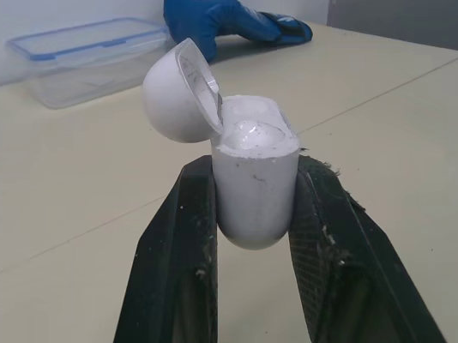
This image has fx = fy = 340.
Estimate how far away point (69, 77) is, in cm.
42.9
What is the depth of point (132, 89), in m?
0.49
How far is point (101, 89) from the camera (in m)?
0.47
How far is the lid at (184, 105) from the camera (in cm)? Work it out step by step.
Actual size ~ 2.0 cm
Endpoints: (161, 59), (202, 141)
Apparent size = sqrt((202 - 161)**2 + (141 - 59)**2) = 92 px
Depth = focal length * actual size / apparent size = 340 * 2.0 / 92 = 7.4 cm
